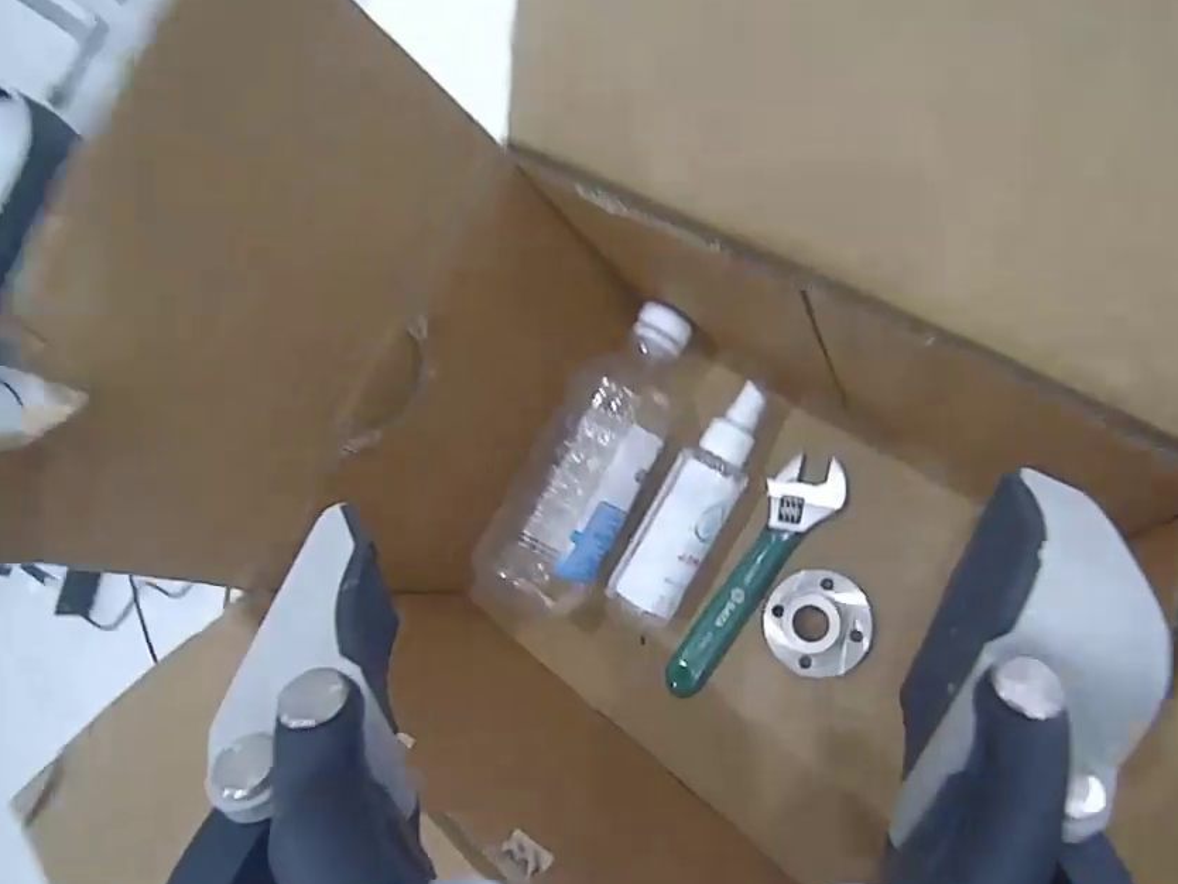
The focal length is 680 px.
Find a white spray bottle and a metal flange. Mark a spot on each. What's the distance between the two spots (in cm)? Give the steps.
White spray bottle: at (689, 513), depth ≈ 35.2 cm
Metal flange: at (818, 617), depth ≈ 35.2 cm
Difference in the image plane ≈ 8.6 cm
Depth difference = 35.2 - 35.2 = 0.0 cm
Distance = √(difference in the image plane² + depth difference²) = √(8.6² + 0.0²) = 8.6 cm
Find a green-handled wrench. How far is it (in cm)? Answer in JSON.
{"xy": [753, 571], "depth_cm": 36.2}
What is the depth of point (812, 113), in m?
0.195
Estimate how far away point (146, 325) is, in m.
0.218
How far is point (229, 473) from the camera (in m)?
0.262
